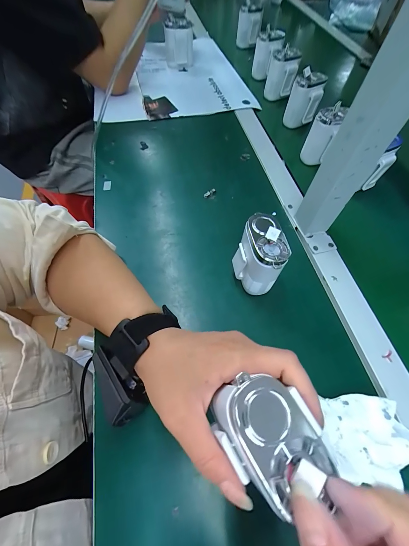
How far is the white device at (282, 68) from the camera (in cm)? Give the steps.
Edges: (288, 43), (270, 101)
True span ≈ 13.2 cm
Span in pixels = √((288 - 270)² + (101 - 43)²) = 61 px
Focal length ≈ 240 px
Depth = focal length × true span / span in pixels = 240 × 13.2 / 61 = 51.9 cm
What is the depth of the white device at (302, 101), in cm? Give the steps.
Edges: (309, 65), (289, 128)
True span ≈ 13.0 cm
Span in pixels = √((309 - 289)² + (128 - 65)²) = 66 px
Depth = focal length × true span / span in pixels = 240 × 13.0 / 66 = 47.3 cm
